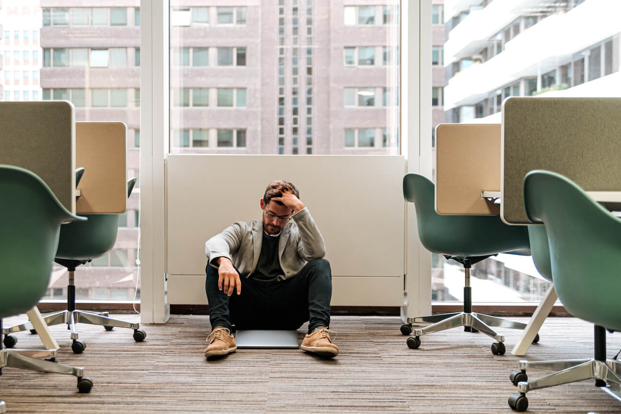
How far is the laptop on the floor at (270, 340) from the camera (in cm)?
249.6
